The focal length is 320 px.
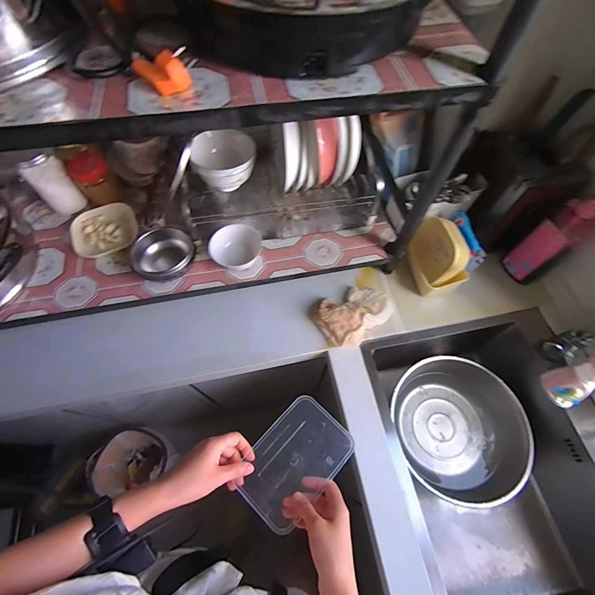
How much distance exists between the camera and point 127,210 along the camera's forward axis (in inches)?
29.10

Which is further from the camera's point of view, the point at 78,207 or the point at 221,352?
the point at 78,207

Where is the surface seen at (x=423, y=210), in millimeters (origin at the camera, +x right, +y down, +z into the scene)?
(231, -159, 579)

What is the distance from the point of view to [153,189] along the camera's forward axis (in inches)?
30.28

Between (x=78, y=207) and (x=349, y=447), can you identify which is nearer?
(x=349, y=447)

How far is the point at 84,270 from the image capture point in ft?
2.233

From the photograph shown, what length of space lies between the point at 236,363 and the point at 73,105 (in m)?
0.493

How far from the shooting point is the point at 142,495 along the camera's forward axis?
38.3 centimetres

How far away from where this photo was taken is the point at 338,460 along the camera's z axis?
1.563 feet

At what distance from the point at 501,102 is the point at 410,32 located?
392 mm

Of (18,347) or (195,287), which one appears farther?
(18,347)

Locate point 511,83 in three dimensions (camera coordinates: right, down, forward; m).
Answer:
(0.423, -0.423, 0.624)

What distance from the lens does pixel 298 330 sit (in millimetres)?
696

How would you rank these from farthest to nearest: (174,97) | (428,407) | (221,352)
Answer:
(428,407) → (221,352) → (174,97)

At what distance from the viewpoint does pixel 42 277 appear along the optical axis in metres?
0.671

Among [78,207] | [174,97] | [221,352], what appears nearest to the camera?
[174,97]

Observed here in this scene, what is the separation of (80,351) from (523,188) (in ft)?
3.649

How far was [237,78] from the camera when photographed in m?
0.366

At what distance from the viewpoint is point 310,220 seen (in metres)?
0.768

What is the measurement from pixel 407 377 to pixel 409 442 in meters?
0.168

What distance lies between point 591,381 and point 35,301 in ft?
3.194

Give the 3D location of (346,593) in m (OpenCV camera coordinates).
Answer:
(0.055, 0.326, 0.349)

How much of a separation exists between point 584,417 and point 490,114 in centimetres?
77.6
